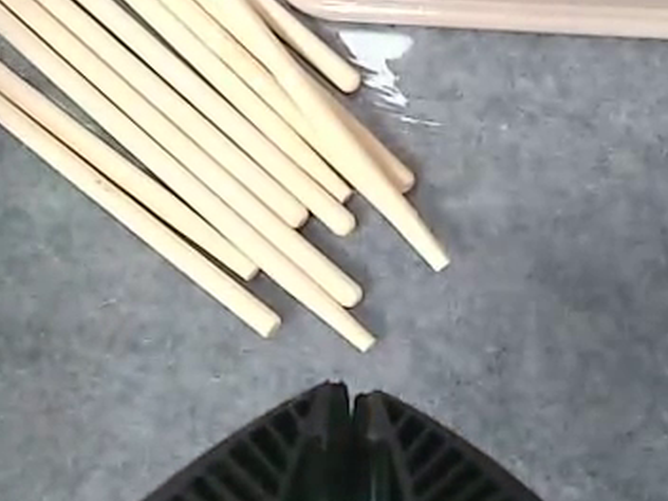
Input: Could you check if the surface at (86,78) is closer to the camera than 10 cm? Answer yes or no.
Output: no
Input: Judging from the image, how far is the surface at (338,304) from the surface at (73,410)?
Output: approx. 6.7 cm
Input: How much further away from here is the surface at (147,99) than the surface at (289,486)?
Output: approx. 10.1 cm
Input: What's the camera's distance to the surface at (73,410)?
Output: approx. 20.6 cm
Input: Checking: how far is the surface at (338,304) from my camera right now?
Output: approx. 19.5 cm
Input: What's the depth of the surface at (196,114) in this frame?
Output: approx. 20.7 cm
Input: How far off is the surface at (71,298) from whoever took this picture?
Output: approx. 21.0 cm
